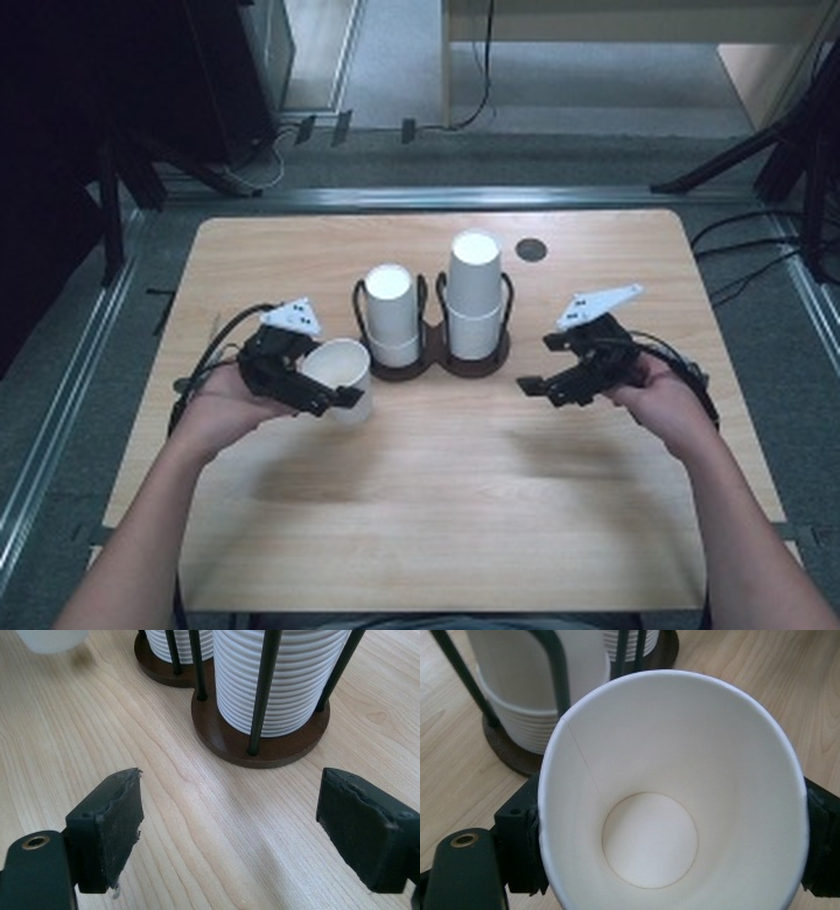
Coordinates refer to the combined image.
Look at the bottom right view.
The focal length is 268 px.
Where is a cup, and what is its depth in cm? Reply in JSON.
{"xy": [670, 796], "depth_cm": 13.1}
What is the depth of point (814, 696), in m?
0.26
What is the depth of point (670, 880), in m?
0.12
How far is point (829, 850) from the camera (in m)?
0.07
